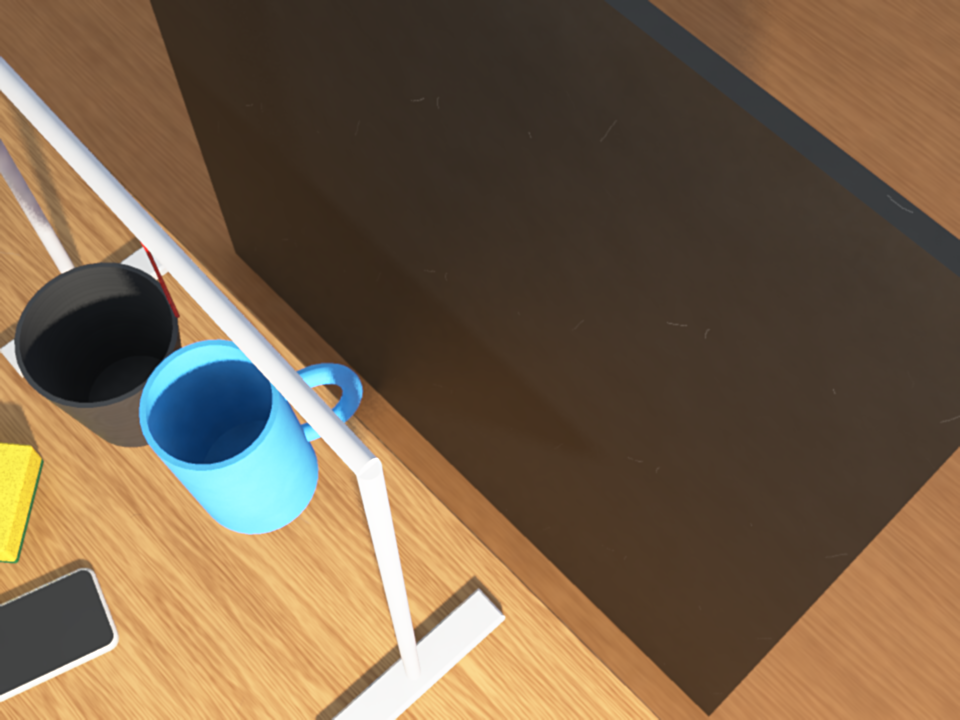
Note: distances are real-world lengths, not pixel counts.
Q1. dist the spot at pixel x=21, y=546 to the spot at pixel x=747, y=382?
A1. 587 mm

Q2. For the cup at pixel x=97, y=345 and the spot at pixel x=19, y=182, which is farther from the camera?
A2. The spot at pixel x=19, y=182

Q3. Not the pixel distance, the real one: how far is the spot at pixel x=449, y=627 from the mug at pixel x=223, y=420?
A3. 356 mm

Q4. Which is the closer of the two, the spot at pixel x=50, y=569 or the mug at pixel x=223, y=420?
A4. The mug at pixel x=223, y=420

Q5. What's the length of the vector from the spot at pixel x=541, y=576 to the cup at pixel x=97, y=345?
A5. 1142 mm

